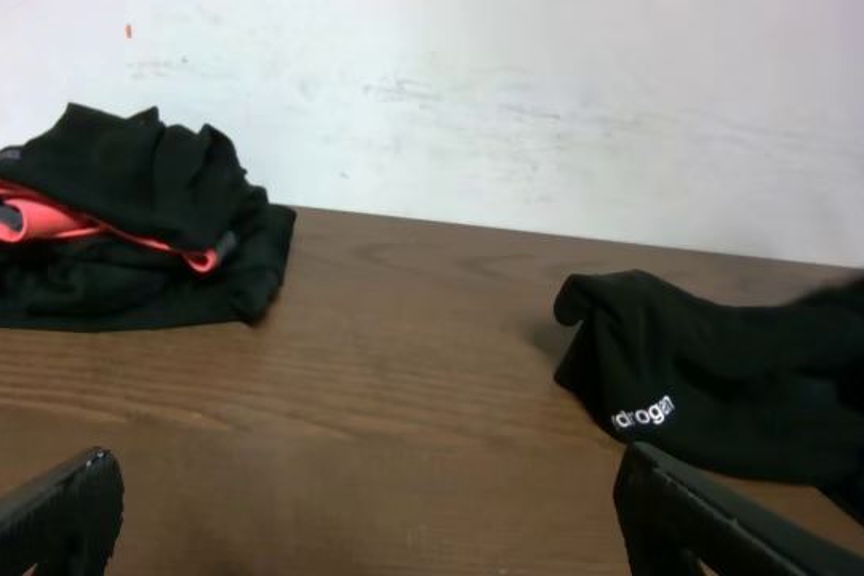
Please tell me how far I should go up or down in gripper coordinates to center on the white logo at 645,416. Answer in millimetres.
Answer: Down: 151 millimetres.
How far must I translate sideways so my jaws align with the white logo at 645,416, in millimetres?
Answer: Right: 187 millimetres.
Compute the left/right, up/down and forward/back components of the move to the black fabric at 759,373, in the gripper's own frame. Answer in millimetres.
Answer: Right: 268 millimetres, down: 130 millimetres, forward: 214 millimetres.
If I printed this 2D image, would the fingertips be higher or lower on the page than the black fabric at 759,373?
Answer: Lower.
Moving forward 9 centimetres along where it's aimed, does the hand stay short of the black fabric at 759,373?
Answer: Yes.
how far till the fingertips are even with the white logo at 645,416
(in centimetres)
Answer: ~19.5 centimetres.
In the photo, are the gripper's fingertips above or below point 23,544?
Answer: Above.
